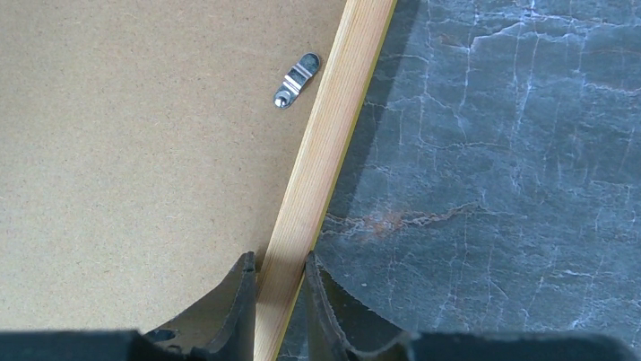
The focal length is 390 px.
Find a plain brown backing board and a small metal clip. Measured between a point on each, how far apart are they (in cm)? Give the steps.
Plain brown backing board: pixel (103, 143), depth ≈ 17.1 cm
Small metal clip: pixel (304, 69), depth ≈ 15.0 cm
Gap across the image ≈ 9.1 cm
Depth gap = 17.1 − 15.0 = 2.1 cm
Distance = √(gap across the image² + depth gap²) = √(9.1² + 2.1²) = 9.3 cm
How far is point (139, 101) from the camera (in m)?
0.167
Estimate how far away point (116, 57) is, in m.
0.168
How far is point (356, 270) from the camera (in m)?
0.158
